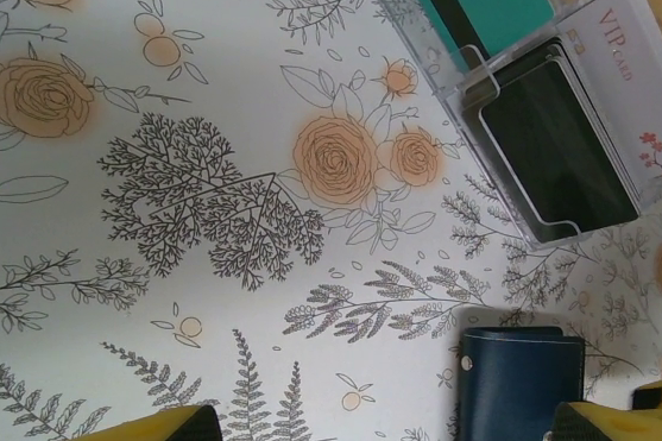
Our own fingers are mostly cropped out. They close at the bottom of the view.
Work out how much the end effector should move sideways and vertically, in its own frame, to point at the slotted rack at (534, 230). right by 8.3 centimetres, down by 2.5 centimetres
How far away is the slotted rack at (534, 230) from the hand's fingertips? approximately 18.4 centimetres
